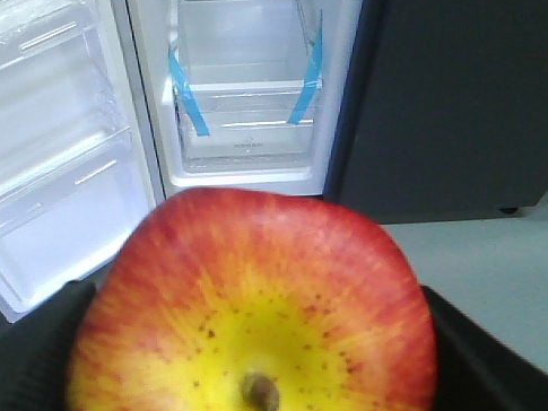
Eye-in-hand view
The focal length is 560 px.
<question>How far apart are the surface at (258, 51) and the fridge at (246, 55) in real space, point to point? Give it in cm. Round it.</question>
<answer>I get 3 cm.</answer>
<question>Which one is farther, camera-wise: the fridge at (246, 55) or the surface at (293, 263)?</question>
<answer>The fridge at (246, 55), by depth.</answer>
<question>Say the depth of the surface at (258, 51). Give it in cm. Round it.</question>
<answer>141 cm, roughly.</answer>
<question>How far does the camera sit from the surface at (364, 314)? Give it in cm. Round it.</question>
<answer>Maybe 10 cm.</answer>
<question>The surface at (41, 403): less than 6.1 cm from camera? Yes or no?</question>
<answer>no</answer>
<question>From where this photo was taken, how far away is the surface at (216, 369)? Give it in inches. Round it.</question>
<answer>3 in or so.</answer>
